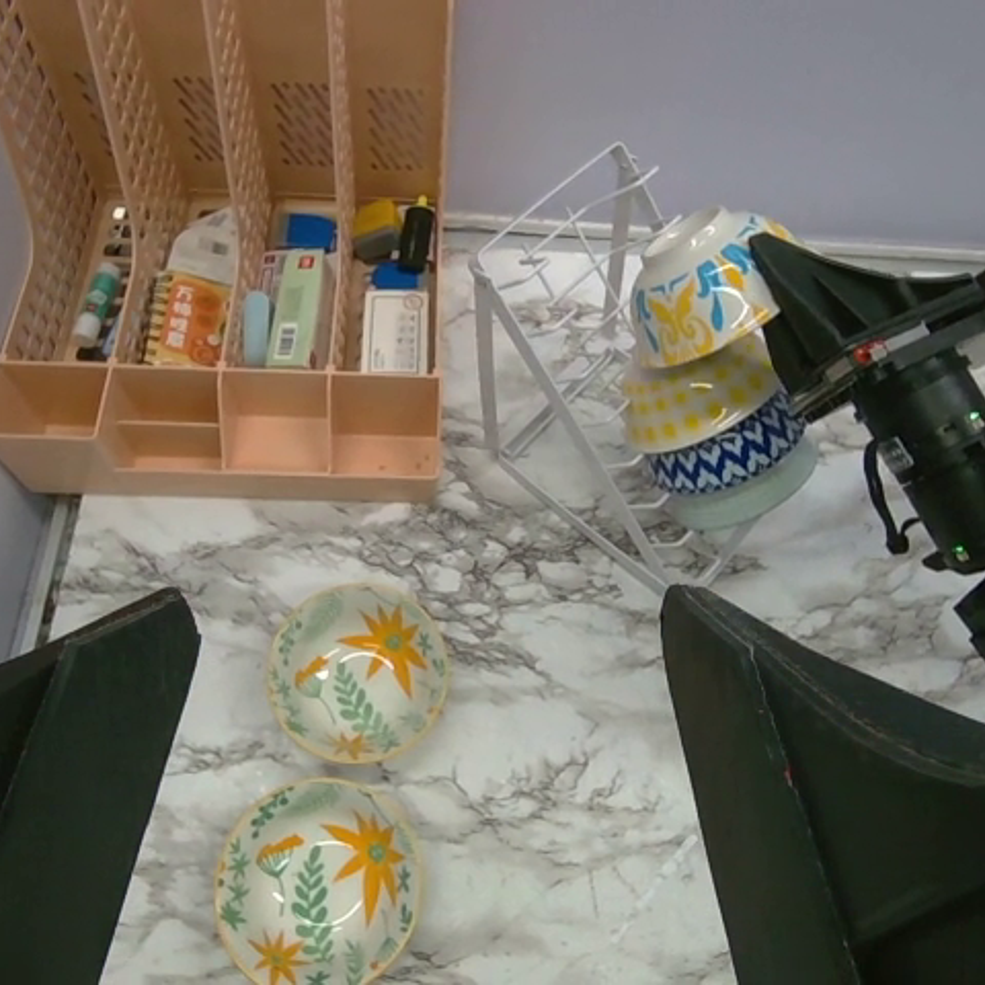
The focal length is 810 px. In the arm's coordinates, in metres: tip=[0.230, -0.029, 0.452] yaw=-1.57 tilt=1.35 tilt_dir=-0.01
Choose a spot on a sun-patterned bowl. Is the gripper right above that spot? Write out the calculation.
Sun-patterned bowl: at (321, 877)
Spot straight below the gripper: (418, 832)
Offset right in the picture ≈ -0.062 m
Offset up in the picture ≈ -0.028 m
Picture right, in the arm's axes = (cos(yaw), sin(yaw)) = (cos(-1.57), sin(-1.57)) = (0.001, -1.000)
Picture up, in the arm's axes = (-sin(yaw), cos(yaw)) = (1.000, 0.001)
Move = offset right × picture right + offset up × picture up = -0.062 × (0.001, -1.000) + (-0.028) × (1.000, 0.001) = (-0.028, 0.062) m
Target = tip + move = (0.230, -0.029) + (-0.028, 0.062) = (0.202, 0.033) m
Distance to move = √((-0.028)² + 0.062²) = 0.068 m
Lined up (within 0.02 m)? 0.068 ≥ 0.02, so no
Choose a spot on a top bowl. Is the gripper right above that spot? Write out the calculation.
Top bowl: at (702, 296)
Spot straight below the gripper: (418, 832)
Offset right in the picture ≈ 0.151 m
Offset up in the picture ≈ 0.254 m
Picture right, in the arm's axes = (cos(yaw), sin(yaw)) = (cos(-1.57), sin(-1.57)) = (0.001, -1.000)
Picture up, in the arm's axes = (-sin(yaw), cos(yaw)) = (1.000, 0.001)
Move = offset right × picture right + offset up × picture up = 0.151 × (0.001, -1.000) + 0.254 × (1.000, 0.001) = (0.254, -0.151) m
Target = tip + move = (0.230, -0.029) + (0.254, -0.151) = (0.484, -0.180) m
Distance to move = √(0.254² + (-0.151)²) = 0.295 m
Lined up (within 0.02 m)? 0.295 ≥ 0.02, so no
